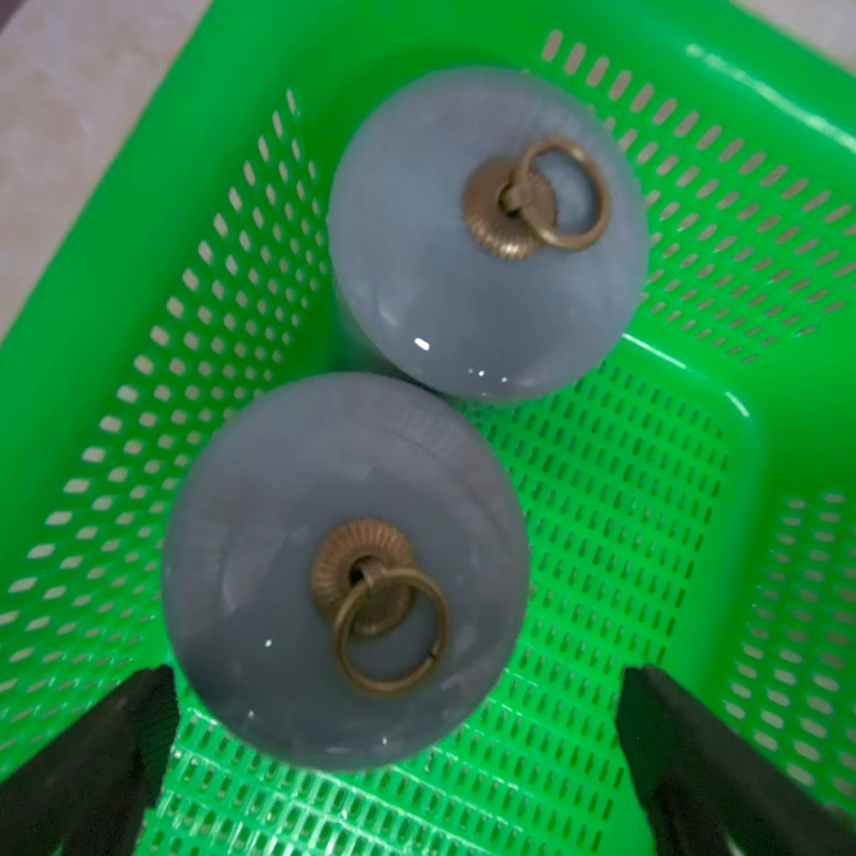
How much further along its pointing direction must the tool tip go to reach the level of the basket at (x=799, y=140) in inches? 3.3 inches
How much left-right adjustment before the fingers are lined up with the basket at (x=799, y=140) in inches? 4.3 inches to the right
Compute the up-down displacement of the basket at (x=799, y=140) from the gripper's pointing axis in the tool frame. (in inches) 3.7 inches up
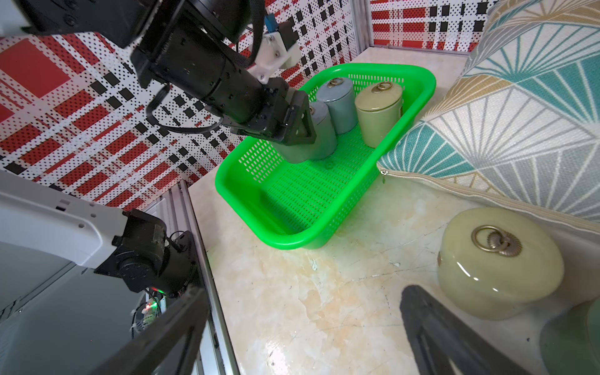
How much further along its pointing direction must the tool tip go to reach the level of the green basket at (x=308, y=201) in inches? 11.2 inches
How much left-right adjustment before the fingers are lined up with the green basket at (x=308, y=201) in inches? 0.5 inches to the right
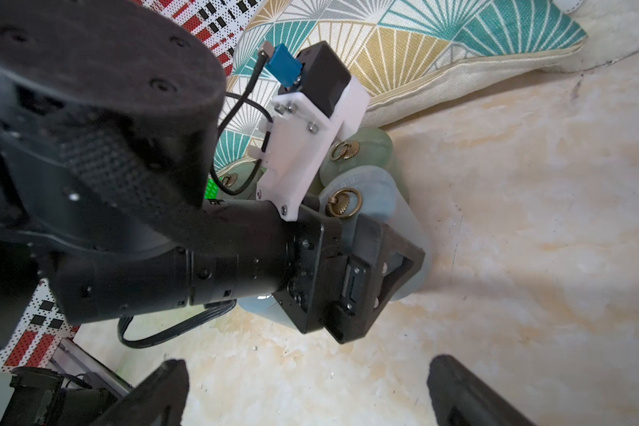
How much further along its pointing direction must the tool tip go to reach the level of the pale blue tea canister at (x=373, y=190) in inches? 4.5 inches
How much left-right adjustment before the fingers are lined up with the pale blue tea canister at (x=373, y=190) in inches? 1.9 inches to the right
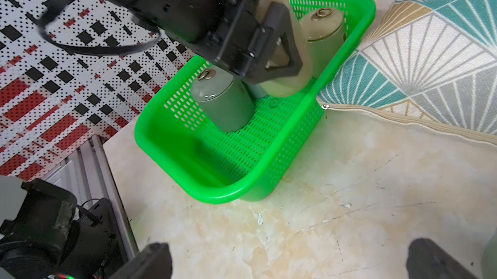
How much further along its pointing direction must the tool tip go to reach the level of the cream tea canister at (x=289, y=85) in inches? 8.3 inches
